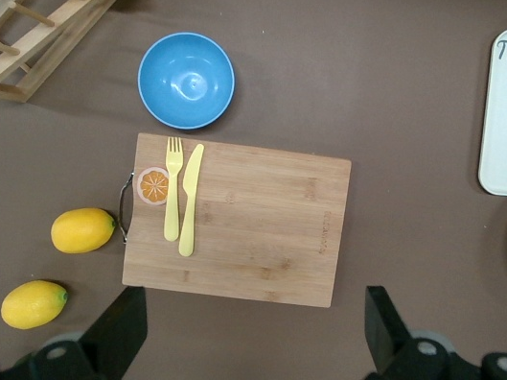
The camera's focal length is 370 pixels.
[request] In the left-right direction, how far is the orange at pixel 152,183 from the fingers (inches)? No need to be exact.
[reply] 7 in to the left.
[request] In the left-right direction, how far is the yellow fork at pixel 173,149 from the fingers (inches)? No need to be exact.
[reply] 6 in to the left.
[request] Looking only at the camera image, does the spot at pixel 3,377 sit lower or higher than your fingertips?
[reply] Lower.
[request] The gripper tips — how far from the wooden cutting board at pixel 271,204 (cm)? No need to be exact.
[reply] 41 cm.
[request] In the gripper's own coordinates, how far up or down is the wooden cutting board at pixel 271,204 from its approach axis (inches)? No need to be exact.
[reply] 2 in down.
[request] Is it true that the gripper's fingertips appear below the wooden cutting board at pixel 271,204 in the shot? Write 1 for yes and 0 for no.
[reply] 1.
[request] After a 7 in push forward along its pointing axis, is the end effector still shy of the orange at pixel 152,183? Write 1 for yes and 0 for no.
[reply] 1
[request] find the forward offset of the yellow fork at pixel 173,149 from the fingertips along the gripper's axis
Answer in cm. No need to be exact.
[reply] 40 cm.
